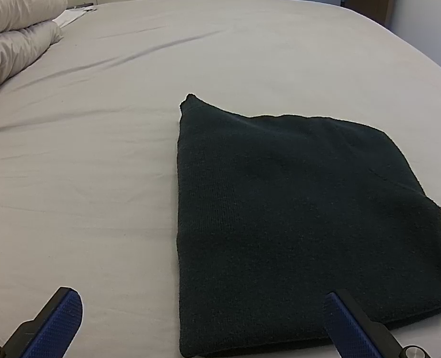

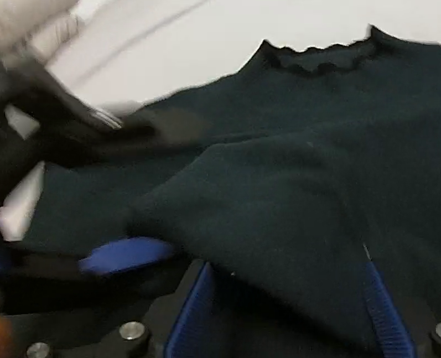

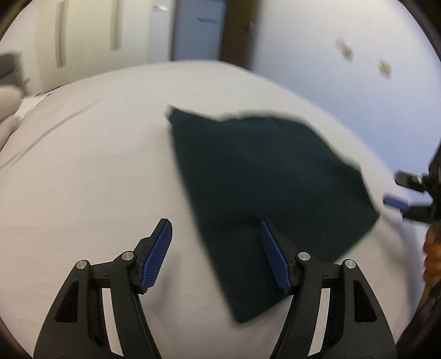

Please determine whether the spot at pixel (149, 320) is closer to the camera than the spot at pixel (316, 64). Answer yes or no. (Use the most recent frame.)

Yes.

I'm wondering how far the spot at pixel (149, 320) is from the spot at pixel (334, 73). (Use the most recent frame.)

1710 mm.

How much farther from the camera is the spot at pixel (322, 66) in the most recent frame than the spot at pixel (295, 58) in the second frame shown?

804 mm.

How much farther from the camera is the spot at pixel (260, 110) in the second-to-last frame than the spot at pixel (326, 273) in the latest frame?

152 mm.

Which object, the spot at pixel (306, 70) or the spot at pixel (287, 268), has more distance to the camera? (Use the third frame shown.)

The spot at pixel (306, 70).

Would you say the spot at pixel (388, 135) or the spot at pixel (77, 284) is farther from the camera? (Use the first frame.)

The spot at pixel (388, 135).

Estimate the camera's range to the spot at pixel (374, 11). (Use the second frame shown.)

262 mm.

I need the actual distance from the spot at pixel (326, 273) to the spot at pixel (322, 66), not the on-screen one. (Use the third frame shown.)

1707 mm.

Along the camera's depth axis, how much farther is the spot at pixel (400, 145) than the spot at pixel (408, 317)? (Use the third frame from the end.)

170 mm.

